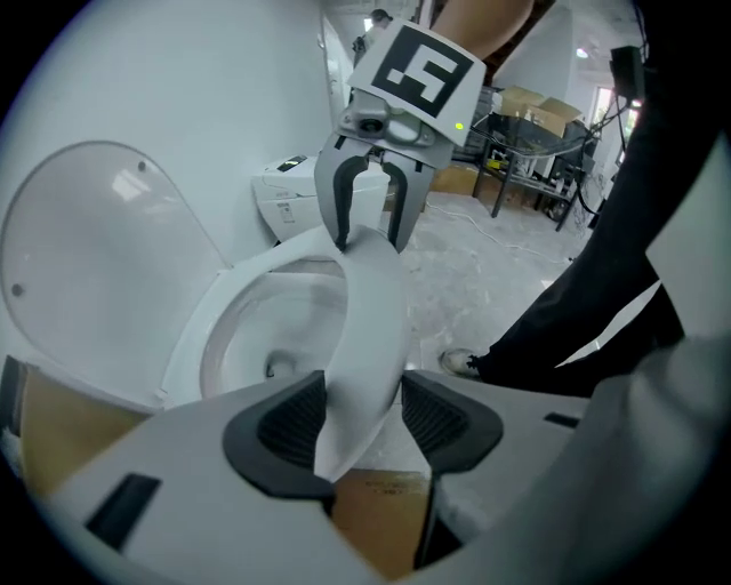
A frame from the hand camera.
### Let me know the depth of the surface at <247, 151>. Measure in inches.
24.3

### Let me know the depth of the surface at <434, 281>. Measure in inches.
34.5

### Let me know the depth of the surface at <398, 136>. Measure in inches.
4.3

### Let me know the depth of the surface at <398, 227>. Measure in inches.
6.3

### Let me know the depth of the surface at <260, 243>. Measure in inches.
34.0

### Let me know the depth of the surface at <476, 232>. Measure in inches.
46.1

